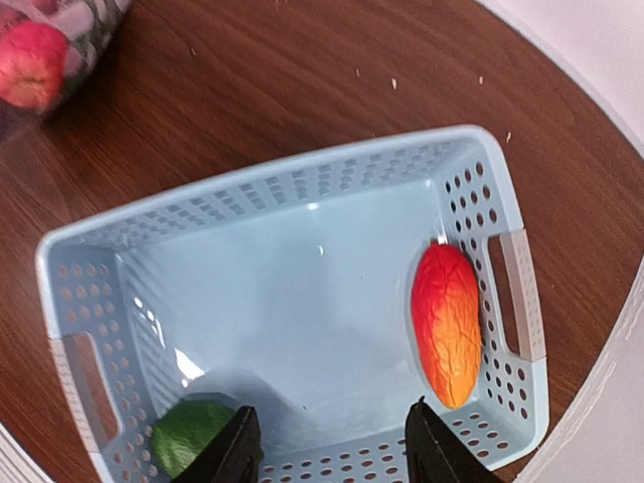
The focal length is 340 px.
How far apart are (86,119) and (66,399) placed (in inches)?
10.53

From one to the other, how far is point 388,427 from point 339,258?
142 mm

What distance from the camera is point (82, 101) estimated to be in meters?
0.254

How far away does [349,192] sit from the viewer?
0.245m

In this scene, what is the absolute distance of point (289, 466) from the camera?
0.216m

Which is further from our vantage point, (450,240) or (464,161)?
(450,240)

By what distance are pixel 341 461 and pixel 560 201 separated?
28.9 cm

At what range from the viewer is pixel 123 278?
0.242 m

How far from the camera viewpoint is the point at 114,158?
0.825ft

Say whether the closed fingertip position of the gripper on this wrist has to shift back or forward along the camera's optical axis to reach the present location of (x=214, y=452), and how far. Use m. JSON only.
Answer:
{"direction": "back", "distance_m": 0.027}

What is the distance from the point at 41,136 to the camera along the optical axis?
0.250 meters

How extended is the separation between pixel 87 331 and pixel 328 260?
0.597ft

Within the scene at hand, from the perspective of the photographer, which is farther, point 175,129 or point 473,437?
point 175,129

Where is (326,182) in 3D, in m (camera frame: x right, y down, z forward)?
(0.000, -0.035, 0.211)

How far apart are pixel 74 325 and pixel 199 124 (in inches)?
7.12

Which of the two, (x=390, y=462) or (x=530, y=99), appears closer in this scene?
(x=390, y=462)

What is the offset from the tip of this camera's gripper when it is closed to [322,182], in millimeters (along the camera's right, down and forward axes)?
(-4, -90, 117)

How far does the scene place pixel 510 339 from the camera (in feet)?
0.656

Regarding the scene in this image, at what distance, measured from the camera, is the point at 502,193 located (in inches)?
6.94

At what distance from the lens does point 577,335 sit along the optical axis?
0.258 meters

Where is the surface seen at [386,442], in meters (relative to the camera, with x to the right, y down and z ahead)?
(0.045, 0.154, 0.225)

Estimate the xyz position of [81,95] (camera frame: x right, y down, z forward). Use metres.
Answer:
(-0.241, -0.142, 0.254)

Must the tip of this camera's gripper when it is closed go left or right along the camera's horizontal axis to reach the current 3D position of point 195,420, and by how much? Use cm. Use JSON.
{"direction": "left", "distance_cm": 9.1}

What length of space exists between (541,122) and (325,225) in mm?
231

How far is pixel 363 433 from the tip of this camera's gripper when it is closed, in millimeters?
181
